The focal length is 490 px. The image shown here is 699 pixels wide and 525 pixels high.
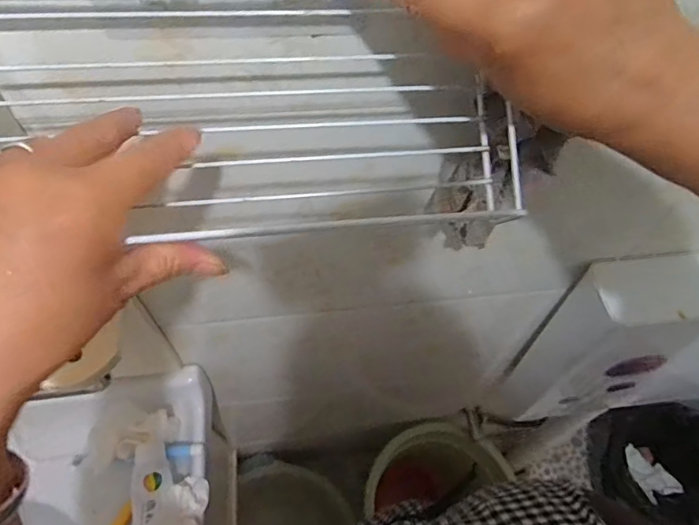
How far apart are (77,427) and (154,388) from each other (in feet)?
0.381

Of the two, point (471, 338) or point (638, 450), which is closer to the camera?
point (471, 338)

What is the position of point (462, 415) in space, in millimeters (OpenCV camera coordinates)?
(242, 325, 1043)

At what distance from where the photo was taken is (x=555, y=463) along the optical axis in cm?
128.7

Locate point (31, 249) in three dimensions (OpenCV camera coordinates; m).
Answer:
(-0.110, -0.005, 0.172)

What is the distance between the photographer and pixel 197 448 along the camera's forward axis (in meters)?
0.627

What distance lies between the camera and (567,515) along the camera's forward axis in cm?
30.7

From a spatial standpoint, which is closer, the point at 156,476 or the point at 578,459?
the point at 156,476

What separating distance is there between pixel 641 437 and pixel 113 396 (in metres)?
1.199

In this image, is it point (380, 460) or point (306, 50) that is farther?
point (380, 460)

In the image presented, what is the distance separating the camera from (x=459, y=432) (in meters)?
1.046

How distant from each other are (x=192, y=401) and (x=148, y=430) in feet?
0.210

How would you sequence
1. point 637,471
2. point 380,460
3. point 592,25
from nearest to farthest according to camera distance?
point 592,25, point 380,460, point 637,471

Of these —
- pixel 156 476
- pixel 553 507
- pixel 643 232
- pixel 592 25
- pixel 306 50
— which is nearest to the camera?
pixel 592 25

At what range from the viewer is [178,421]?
2.179 feet

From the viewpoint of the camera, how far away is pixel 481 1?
0.194 meters

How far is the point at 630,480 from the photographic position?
1.095m

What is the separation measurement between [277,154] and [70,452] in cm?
52.9

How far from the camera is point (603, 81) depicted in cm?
19.6

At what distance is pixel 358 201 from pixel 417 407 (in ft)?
2.475

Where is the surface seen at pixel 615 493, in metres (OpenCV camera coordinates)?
(0.622, 0.538, 1.137)

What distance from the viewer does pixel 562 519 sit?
0.304m

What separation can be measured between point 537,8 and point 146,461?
619 mm
